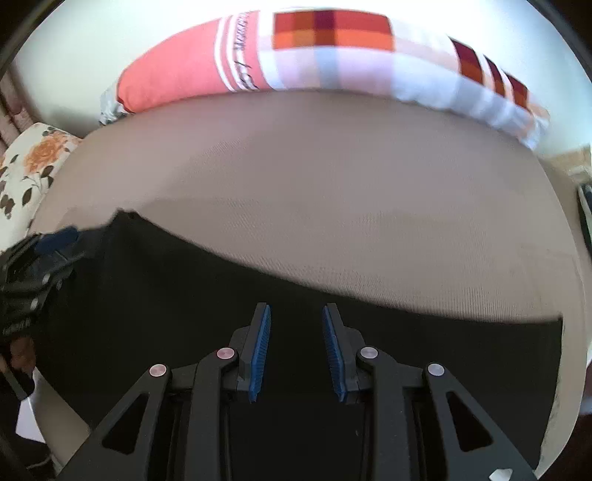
Operator: Is it the spot at pixel x=276, y=309 or the spot at pixel x=255, y=175 that's closer to the camera?
Robot: Looks like the spot at pixel x=276, y=309.
Operator: Looking at this photo, what's the depth of the spot at pixel x=209, y=155 in inches?
Robot: It's about 9.4 inches away.
Operator: Camera distance of the spot at pixel x=235, y=115 in inches?
Robot: It's 10.9 inches away.
Operator: Tell me whether the spot at pixel x=256, y=126 is closer to the camera than the spot at pixel x=148, y=269.
Robot: no
Operator: Please report the distance between the lens and the spot at pixel x=395, y=253. I need it in inches.
Robot: The spot at pixel x=395, y=253 sits about 6.6 inches away.
Operator: So how far is the spot at pixel x=256, y=126 from the spot at pixel x=395, y=253 in inches?
Robot: Around 8.7 inches, point to point.
